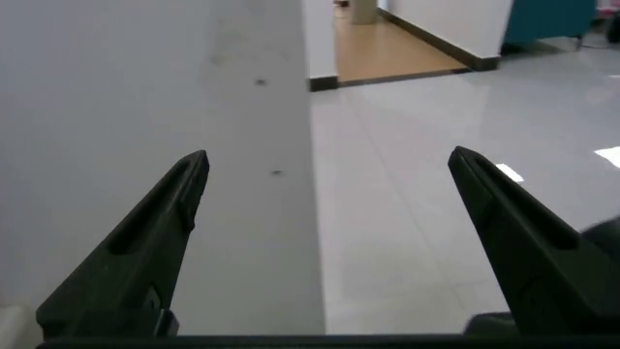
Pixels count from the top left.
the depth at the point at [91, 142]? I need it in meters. About 0.325 m from the camera.
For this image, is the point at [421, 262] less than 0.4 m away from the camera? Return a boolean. False
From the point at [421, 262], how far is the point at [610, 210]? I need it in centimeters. That's roughly 63.7 cm.
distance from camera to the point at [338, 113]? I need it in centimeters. 151.8 cm or so.
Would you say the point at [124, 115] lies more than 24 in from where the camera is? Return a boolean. False
